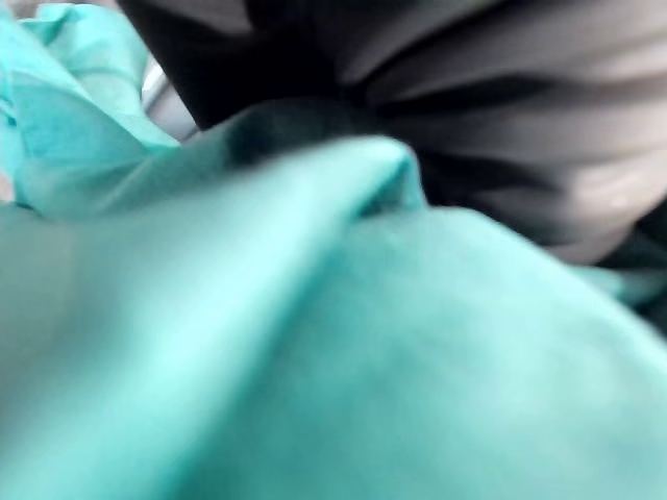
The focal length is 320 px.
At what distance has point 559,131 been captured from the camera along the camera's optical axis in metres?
0.06

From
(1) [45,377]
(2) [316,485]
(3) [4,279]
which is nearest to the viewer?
(2) [316,485]

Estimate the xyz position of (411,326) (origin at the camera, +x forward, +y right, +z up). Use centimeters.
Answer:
(5.1, 1.1, -0.9)

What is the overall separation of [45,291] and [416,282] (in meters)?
0.09

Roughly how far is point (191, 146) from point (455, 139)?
5.8cm

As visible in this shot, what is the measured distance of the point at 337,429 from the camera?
0.04 m

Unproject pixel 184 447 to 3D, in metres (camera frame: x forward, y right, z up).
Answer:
(0.043, -0.021, -0.024)

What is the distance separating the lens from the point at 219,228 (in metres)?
0.06

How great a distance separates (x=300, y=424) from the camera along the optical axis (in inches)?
1.76

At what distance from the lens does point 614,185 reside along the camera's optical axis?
0.237ft

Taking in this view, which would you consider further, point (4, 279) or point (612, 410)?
point (4, 279)

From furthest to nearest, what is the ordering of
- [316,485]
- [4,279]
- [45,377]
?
[4,279]
[45,377]
[316,485]

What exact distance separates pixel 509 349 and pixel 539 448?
0.49 inches

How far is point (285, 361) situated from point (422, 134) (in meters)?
0.05

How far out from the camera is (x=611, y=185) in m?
0.07

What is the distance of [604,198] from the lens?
74 millimetres

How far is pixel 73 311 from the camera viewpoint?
7.3 centimetres

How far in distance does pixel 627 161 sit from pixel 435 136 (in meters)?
0.04

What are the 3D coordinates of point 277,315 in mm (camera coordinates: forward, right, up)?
(53, -10, -7)

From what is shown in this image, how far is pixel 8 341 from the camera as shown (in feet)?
0.23

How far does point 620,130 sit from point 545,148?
0.50 inches

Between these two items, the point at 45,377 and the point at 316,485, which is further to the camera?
the point at 45,377
